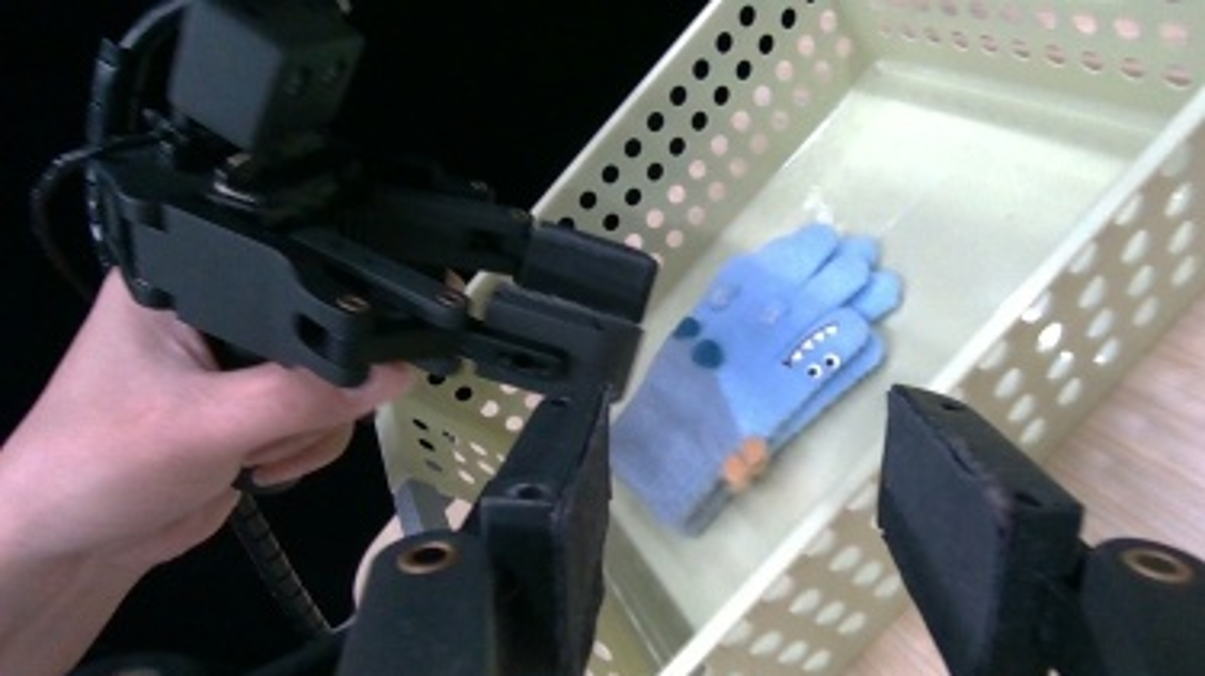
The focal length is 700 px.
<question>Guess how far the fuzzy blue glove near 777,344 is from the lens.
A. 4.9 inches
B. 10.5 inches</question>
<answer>B.</answer>
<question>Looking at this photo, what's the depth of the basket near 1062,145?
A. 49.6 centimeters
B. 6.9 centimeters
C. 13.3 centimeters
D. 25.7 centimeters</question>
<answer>D.</answer>
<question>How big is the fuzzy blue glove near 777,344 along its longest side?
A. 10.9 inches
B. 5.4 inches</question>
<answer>B.</answer>
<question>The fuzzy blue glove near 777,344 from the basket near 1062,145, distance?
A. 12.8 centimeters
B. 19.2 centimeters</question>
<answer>A.</answer>
